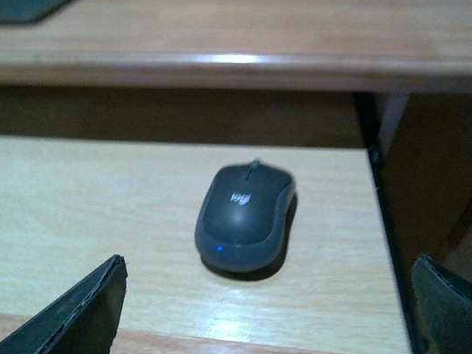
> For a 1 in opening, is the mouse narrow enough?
No.
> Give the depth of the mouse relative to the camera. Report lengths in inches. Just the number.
8.7
